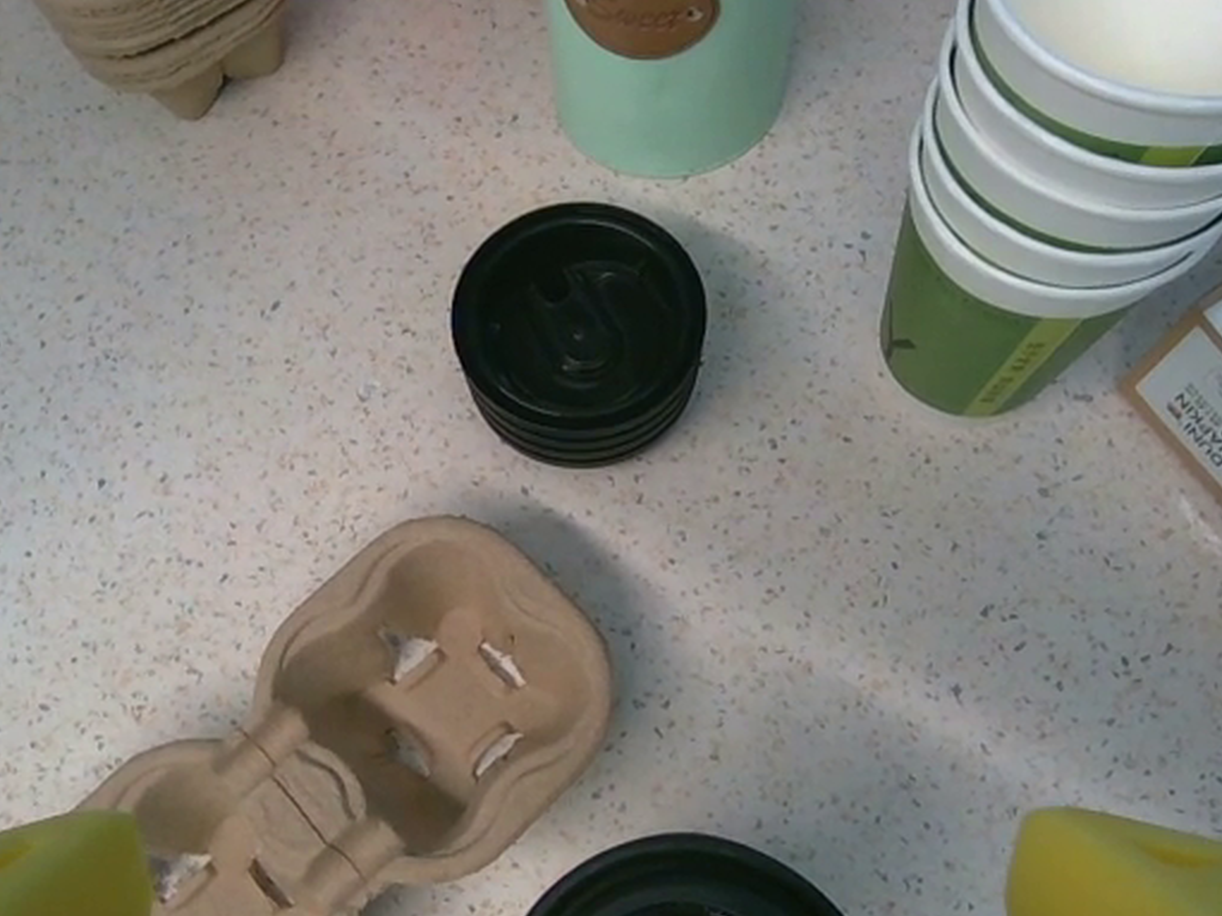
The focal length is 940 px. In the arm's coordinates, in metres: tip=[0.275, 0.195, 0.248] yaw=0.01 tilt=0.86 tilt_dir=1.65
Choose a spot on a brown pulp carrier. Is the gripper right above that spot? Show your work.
Brown pulp carrier: pixel (379, 728)
Where the gripper would land: (619, 882)
Gap right in the picture ≈ -0.089 m
Gap up in the picture ≈ 0.055 m
Picture right, in the arm's axes = (cos(yaw), sin(yaw)) = (cos(0.01), sin(0.01)) = (1.000, 0.010)
Picture up, in the arm's axes = (-sin(yaw), cos(yaw)) = (-0.010, 1.000)
Move = gap right · picture right + gap up · picture up = -0.089 · (1.000, 0.010) + 0.055 · (-0.010, 1.000) = (-0.090, 0.054) m
New position = tip + move = (0.275, 0.195) + (-0.090, 0.054) = (0.185, 0.249) m
Distance to move = √((-0.090)² + 0.054²) = 0.105 m
Lined up (within 0.02 m)? 0.105 ≥ 0.02, so no
